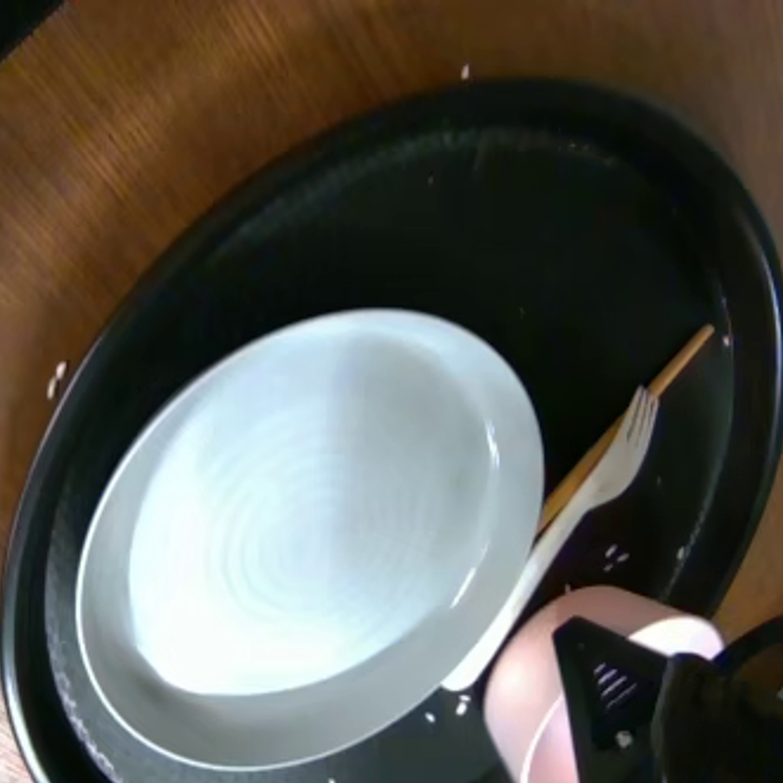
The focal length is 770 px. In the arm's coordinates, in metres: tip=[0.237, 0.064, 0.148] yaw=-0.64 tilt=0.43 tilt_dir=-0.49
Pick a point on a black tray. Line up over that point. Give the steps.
Black tray: pixel (516, 209)
Spot straight below the gripper: (81, 367)
Gap right in the image ≈ 0.160 m
Gap up in the image ≈ 0.035 m
Image right, in the arm's axes = (cos(yaw), sin(yaw)) = (cos(-0.64), sin(-0.64)) = (0.802, -0.597)
Image up, in the arm's axes = (-sin(yaw), cos(yaw)) = (0.597, 0.802)
Move = gap right · image right + gap up · image up = 0.160 · (0.802, -0.597) + 0.035 · (0.597, 0.802) = (0.149, -0.067) m
Goal = tip + move = (0.237, 0.064) + (0.149, -0.067) = (0.386, -0.003) m
Distance to move = √(0.149² + (-0.067)²) = 0.163 m
Lined up already (within 0.02 m)? 0.163 ≥ 0.02, so no
